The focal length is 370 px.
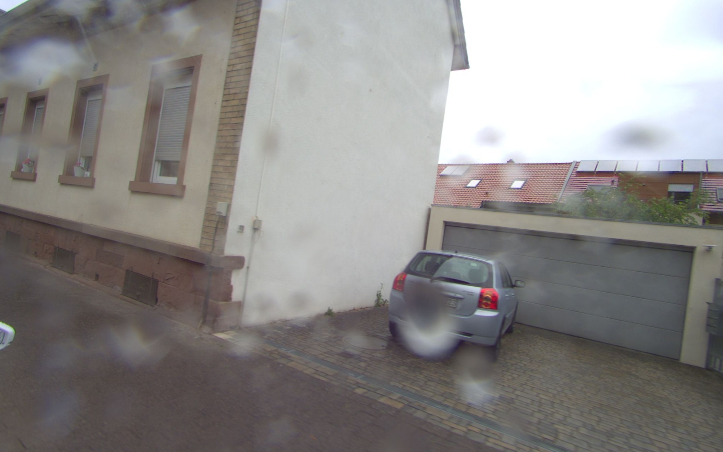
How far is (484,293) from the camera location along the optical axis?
5068 millimetres

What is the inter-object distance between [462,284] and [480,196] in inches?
1058

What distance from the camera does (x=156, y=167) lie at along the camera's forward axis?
6247 mm

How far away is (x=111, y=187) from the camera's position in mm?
6552

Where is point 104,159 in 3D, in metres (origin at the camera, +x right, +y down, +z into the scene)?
(-4.73, -1.36, 6.79)

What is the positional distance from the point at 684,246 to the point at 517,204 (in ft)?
70.4

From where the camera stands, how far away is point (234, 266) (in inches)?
193

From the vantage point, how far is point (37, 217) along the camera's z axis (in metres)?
7.92

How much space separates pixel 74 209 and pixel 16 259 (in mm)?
2547

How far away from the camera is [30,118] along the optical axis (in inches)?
349

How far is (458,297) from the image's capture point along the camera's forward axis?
202 inches

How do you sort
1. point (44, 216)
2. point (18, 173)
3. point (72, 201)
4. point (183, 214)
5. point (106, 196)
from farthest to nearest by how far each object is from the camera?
point (18, 173) → point (44, 216) → point (72, 201) → point (106, 196) → point (183, 214)

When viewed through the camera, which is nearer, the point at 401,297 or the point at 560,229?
the point at 401,297

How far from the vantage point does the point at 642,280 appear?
7.81m

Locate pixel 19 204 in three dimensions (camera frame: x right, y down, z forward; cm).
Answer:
(-807, -71, 872)

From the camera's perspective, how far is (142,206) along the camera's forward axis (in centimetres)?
599

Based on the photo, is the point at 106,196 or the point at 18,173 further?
the point at 18,173

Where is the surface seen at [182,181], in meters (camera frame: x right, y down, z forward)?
(-2.65, -0.77, 5.45)

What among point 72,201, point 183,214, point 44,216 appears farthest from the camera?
point 44,216

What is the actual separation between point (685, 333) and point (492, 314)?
17.2ft

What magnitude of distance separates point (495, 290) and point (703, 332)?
17.2 ft

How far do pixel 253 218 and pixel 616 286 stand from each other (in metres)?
7.68

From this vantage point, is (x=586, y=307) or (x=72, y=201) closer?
(x=72, y=201)
